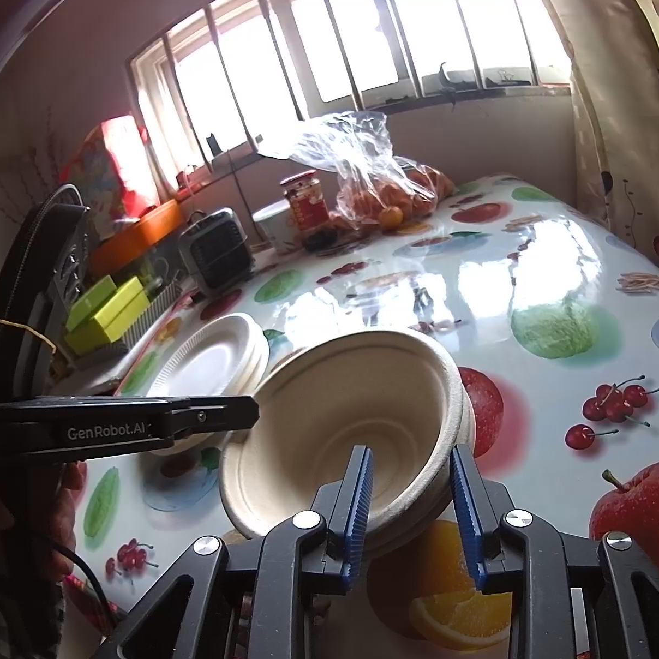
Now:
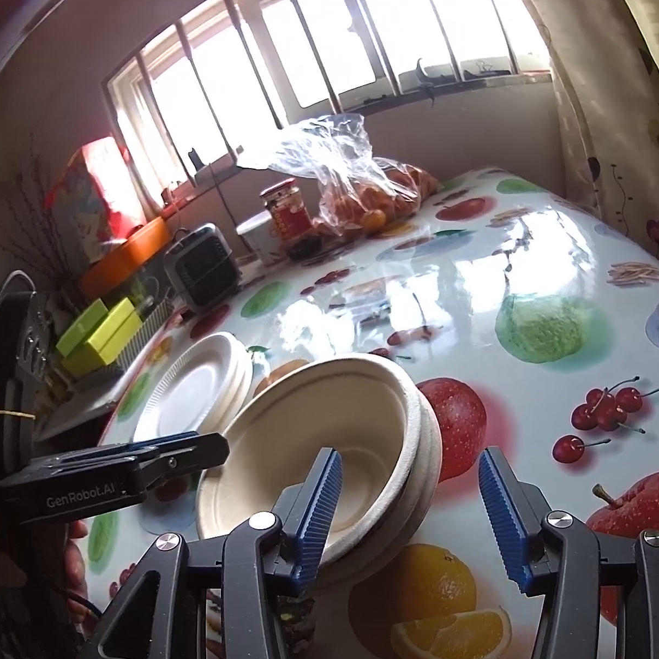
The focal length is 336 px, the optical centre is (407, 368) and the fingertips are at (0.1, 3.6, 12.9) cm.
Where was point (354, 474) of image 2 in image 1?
[383, 447]
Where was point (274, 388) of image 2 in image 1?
[303, 355]
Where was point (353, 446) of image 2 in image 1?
[382, 419]
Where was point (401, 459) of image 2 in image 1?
[444, 433]
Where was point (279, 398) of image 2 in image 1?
[307, 366]
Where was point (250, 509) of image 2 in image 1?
[272, 481]
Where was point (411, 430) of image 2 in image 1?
[453, 405]
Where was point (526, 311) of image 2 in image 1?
[539, 311]
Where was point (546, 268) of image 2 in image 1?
[559, 273]
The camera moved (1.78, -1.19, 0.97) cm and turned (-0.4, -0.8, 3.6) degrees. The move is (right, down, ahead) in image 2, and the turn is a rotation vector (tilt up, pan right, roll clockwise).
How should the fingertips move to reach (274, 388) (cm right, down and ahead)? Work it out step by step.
Same point in image 1: (303, 355)
Lens distortion: too large to triangulate
Depth by eye ≈ 19.6 cm
Right of the camera ≈ -8.2 cm
Down from the camera ≈ 1.3 cm
Offset = (right, down, depth) − fingertips = (-8.2, 1.3, 19.6) − (0.1, 3.6, 12.9) = (-8.3, -2.3, 6.7) cm
Between the fingers? no
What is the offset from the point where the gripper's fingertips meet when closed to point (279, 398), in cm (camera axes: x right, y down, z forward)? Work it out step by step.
Same point in image 1: (307, 366)
Lens distortion: too large to triangulate
Depth by eye ≈ 19.6 cm
Right of the camera ≈ -7.9 cm
Down from the camera ≈ 1.9 cm
Offset = (right, down, depth) − fingertips = (-7.9, 1.9, 19.6) − (0.1, 3.6, 12.9) = (-8.0, -1.7, 6.7) cm
Between the fingers? no
